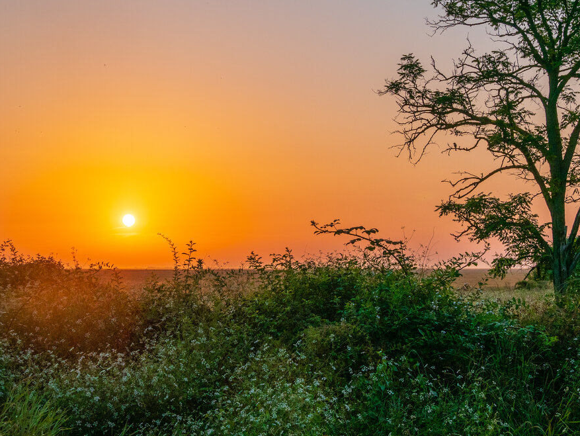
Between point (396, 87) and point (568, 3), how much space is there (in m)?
5.37

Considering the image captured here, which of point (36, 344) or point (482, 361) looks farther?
point (36, 344)

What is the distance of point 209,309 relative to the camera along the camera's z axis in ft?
29.1

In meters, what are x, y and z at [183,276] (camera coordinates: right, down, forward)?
(-1.92, 1.05, 9.94)

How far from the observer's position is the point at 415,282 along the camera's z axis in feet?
25.7

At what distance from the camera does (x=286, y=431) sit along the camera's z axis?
198 inches

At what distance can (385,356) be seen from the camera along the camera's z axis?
19.5 ft

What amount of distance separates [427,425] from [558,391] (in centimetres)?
202

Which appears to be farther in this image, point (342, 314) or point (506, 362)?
point (342, 314)

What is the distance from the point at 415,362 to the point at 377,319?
0.70m

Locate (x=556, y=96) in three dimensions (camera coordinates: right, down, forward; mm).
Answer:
(8068, -3666, 16928)

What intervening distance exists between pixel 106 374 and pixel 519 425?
15.7 ft

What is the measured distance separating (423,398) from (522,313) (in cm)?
309

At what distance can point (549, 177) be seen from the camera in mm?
16526

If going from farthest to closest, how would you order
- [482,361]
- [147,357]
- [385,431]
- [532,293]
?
[532,293] > [147,357] > [482,361] > [385,431]

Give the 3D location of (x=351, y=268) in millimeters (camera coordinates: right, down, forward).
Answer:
(1009, 826, 9145)

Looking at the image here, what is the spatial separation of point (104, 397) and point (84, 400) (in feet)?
0.65

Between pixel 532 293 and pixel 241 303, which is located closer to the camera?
pixel 241 303

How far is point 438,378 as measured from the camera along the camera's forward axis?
20.2 ft

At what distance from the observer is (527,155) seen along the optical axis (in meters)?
16.5

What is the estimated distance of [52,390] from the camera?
6.20 meters

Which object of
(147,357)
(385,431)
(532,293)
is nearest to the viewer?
(385,431)

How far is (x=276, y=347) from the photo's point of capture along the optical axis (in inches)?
283
